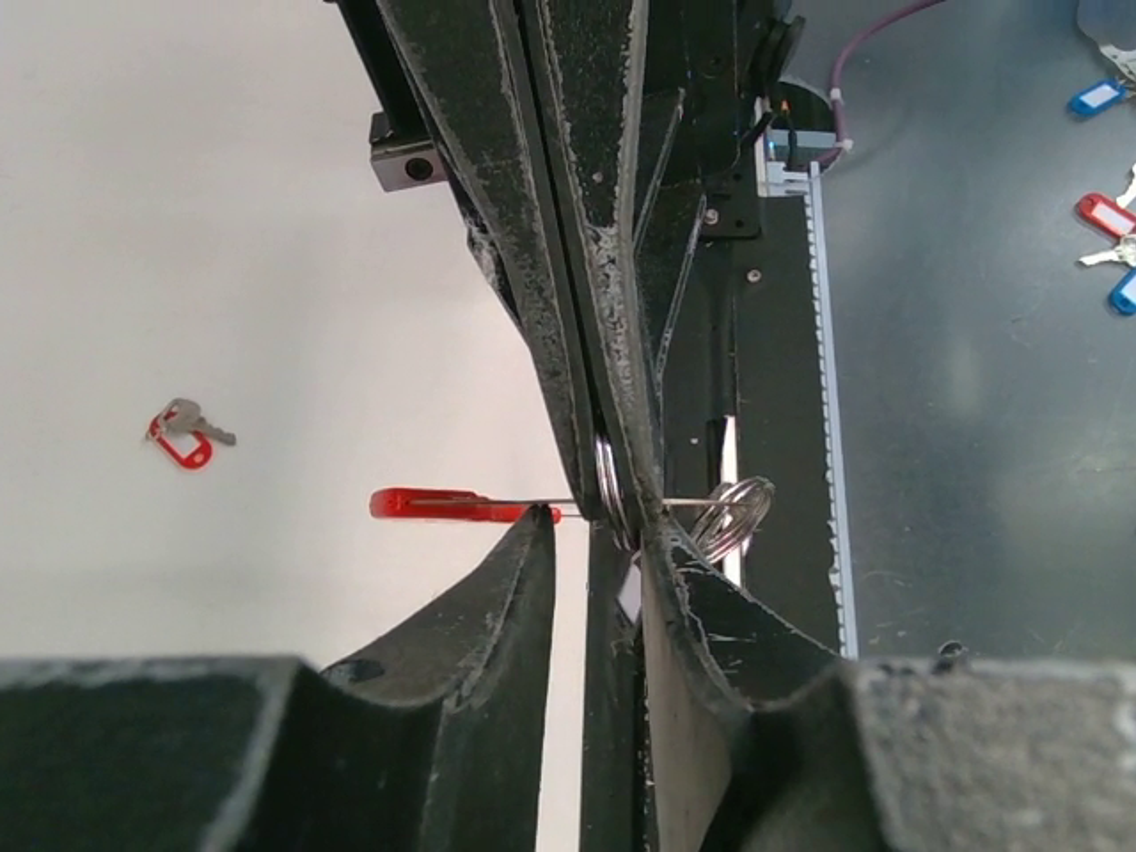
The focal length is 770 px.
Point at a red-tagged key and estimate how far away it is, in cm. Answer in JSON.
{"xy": [1099, 208], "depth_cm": 56.0}
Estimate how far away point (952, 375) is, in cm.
51.8
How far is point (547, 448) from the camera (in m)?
0.51
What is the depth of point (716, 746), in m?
0.06
